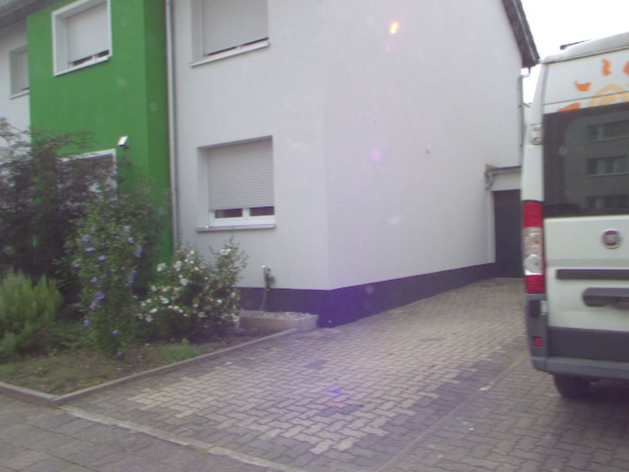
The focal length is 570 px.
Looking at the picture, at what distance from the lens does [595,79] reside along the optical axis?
11.6 feet

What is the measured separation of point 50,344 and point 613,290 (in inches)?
260

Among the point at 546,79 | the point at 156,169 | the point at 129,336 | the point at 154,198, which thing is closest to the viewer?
the point at 546,79

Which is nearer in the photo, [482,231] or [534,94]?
[534,94]

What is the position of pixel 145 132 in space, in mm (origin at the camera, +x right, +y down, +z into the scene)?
(-2754, -1626, 9487)

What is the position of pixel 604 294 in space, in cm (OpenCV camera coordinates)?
(182, 35, 343)

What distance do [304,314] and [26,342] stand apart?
3479 mm

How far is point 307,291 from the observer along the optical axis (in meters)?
8.14

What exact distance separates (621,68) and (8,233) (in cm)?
789

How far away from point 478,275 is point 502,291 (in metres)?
1.46

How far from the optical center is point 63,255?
8801 mm

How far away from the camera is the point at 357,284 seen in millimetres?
8553

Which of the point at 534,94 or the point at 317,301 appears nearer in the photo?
the point at 534,94

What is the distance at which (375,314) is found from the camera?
29.2 feet

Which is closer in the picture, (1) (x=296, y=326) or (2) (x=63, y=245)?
(1) (x=296, y=326)

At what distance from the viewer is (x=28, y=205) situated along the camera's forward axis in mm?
8709

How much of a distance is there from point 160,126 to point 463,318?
18.9ft

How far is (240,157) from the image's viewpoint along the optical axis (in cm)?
921

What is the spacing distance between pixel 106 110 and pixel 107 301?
490cm

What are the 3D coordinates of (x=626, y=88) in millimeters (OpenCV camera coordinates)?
(1950, -883, 3410)

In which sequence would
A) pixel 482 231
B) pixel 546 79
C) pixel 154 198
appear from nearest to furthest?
1. pixel 546 79
2. pixel 154 198
3. pixel 482 231

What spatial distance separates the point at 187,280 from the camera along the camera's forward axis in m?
7.08

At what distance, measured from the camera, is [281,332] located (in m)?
7.51
